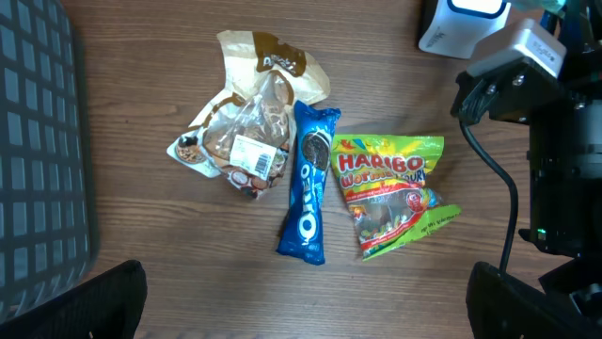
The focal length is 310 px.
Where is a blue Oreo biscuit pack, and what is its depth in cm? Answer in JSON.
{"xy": [299, 245], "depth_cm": 35.8}
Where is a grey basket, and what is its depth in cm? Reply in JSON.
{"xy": [49, 246], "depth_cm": 27.3}
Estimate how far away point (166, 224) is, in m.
0.388
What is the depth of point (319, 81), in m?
0.378
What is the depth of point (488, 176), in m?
0.420
